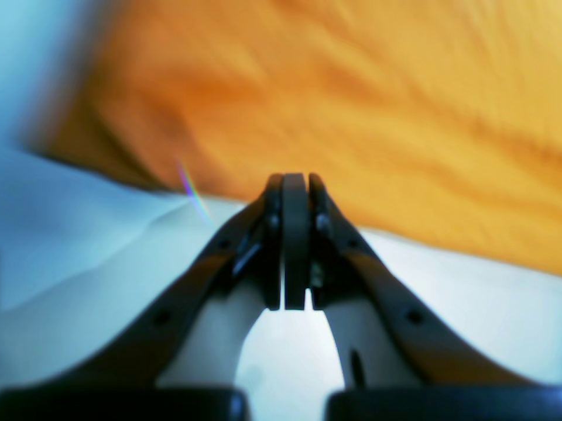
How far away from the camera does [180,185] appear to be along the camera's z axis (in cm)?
13.9

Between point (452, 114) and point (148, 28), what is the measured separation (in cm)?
17.1

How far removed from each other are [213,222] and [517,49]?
0.247m

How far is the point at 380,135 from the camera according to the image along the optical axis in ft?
0.570

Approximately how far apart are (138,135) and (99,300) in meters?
0.067

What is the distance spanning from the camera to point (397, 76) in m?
0.177

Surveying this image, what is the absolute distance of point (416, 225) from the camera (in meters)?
0.183

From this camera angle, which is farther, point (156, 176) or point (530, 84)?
point (530, 84)

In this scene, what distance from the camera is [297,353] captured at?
0.156m

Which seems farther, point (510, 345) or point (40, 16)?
point (510, 345)

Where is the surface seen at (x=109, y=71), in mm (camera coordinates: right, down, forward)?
(-69, -56, 131)

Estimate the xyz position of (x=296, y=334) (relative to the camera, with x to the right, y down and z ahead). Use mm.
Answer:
(8, 61, 157)

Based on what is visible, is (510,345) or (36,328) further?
(510,345)

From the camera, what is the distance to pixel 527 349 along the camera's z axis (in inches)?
8.89

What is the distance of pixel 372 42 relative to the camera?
17.1cm

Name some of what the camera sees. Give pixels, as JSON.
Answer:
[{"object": "fabric", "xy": [356, 117]}]

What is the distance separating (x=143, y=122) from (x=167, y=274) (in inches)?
2.53

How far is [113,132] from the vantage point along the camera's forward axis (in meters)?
0.131
